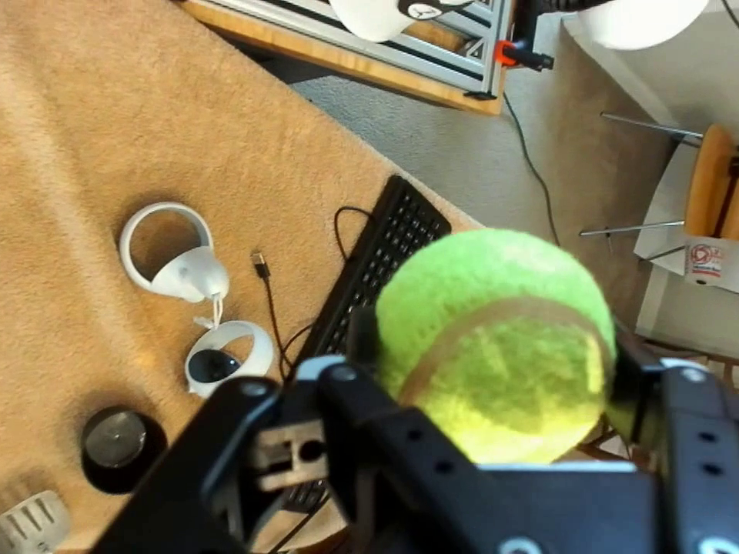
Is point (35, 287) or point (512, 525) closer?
point (512, 525)

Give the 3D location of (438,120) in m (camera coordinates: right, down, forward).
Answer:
(0.227, -0.516, 1.859)

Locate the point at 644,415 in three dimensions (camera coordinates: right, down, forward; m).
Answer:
(0.063, 0.032, 0.128)

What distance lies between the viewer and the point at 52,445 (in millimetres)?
561

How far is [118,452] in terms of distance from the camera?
0.60 metres

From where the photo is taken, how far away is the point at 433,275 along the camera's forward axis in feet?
0.46

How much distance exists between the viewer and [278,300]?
0.69 m

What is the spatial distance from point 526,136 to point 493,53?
4.645 feet

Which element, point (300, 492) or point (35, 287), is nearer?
point (35, 287)

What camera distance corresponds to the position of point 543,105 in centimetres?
217.6

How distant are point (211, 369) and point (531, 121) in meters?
1.85

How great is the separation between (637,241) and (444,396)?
118.15 inches

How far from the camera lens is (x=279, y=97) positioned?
644mm

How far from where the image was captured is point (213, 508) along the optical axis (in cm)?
8.6

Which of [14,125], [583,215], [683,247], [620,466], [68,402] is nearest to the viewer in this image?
[620,466]

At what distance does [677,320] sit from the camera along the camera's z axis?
9.861 ft

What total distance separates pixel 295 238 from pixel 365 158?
0.14m

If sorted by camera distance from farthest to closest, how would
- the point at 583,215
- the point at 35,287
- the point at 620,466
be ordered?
1. the point at 583,215
2. the point at 35,287
3. the point at 620,466

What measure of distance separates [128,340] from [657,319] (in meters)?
3.11

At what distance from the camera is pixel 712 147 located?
227.9cm

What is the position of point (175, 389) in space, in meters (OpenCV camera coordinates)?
(-0.214, 0.125, 0.624)

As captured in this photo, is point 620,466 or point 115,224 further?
point 115,224

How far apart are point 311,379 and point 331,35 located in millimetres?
618
